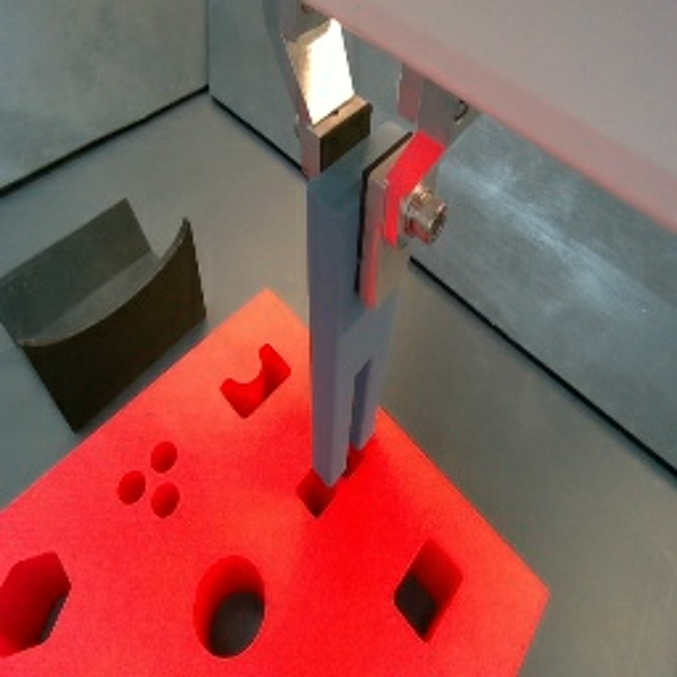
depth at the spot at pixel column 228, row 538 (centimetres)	22
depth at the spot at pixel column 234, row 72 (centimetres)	48
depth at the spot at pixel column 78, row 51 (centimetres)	43
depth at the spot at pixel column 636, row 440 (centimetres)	32
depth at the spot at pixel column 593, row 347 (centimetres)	33
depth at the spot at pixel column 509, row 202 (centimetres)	36
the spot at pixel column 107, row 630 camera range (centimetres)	19
